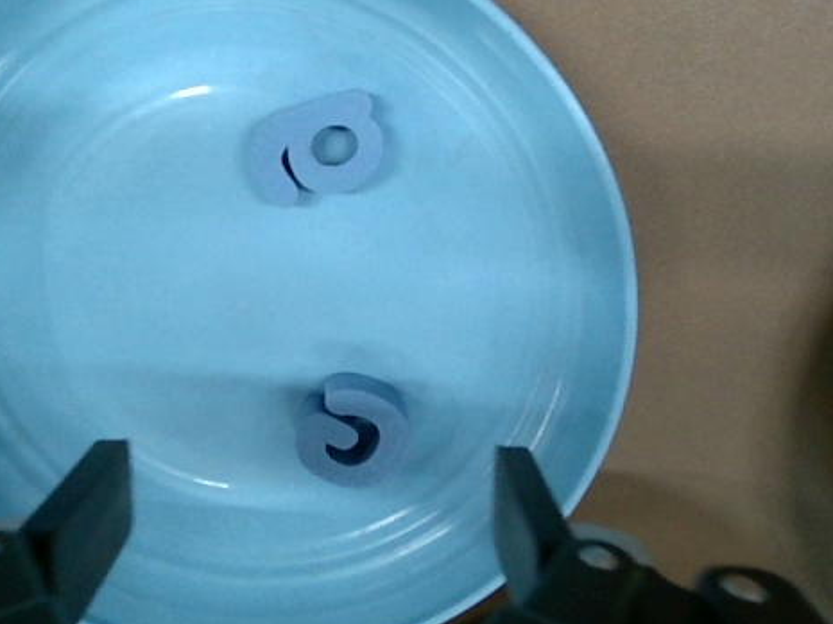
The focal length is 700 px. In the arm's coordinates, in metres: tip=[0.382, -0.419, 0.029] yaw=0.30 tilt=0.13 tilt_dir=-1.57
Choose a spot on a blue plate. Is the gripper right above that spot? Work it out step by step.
Blue plate: at (67, 269)
Spot straight below the gripper: (322, 432)
Gap right in the image ≈ -0.069 m
Gap up in the image ≈ 0.045 m
Image right, in the arm's axes = (cos(yaw), sin(yaw)) = (cos(0.30), sin(0.30)) = (0.955, 0.296)
Image up, in the arm's axes = (-sin(yaw), cos(yaw)) = (-0.296, 0.955)
Move = gap right × image right + gap up × image up = -0.069 × (0.955, 0.296) + 0.045 × (-0.296, 0.955) = (-0.079, 0.023) m
Target = tip + move = (0.382, -0.419) + (-0.079, 0.023) = (0.303, -0.396) m
Distance to move = √((-0.079)² + 0.023²) = 0.082 m
Lined up (within 0.02 m)? 0.082 ≥ 0.02, so no
